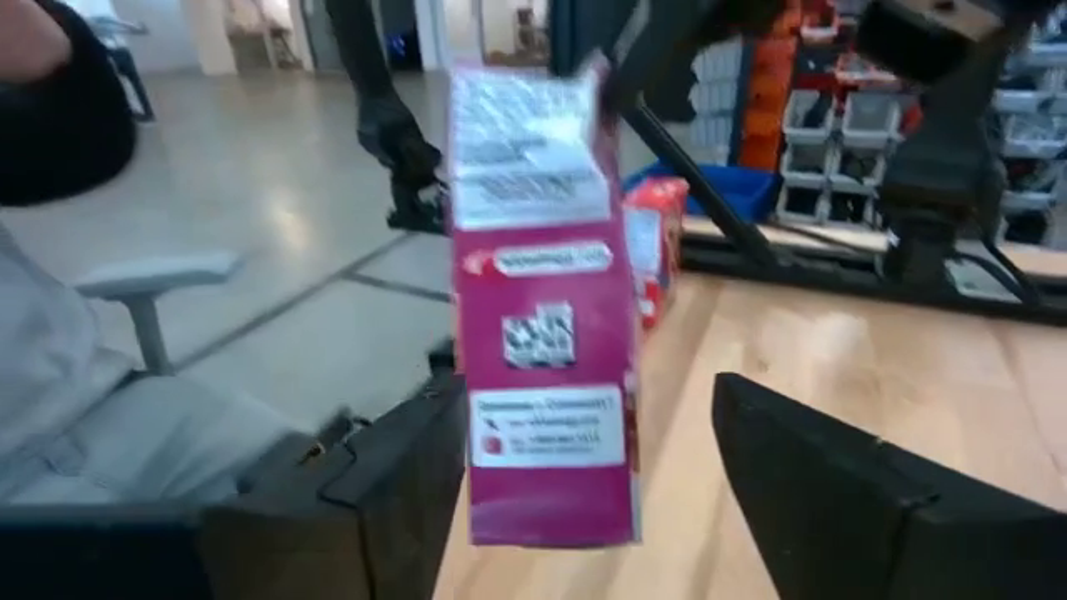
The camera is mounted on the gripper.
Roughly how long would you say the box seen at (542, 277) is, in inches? 4.3 inches.
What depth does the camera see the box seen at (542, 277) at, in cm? 12.1 centimeters.
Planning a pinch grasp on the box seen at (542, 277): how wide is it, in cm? 3.9 centimeters.
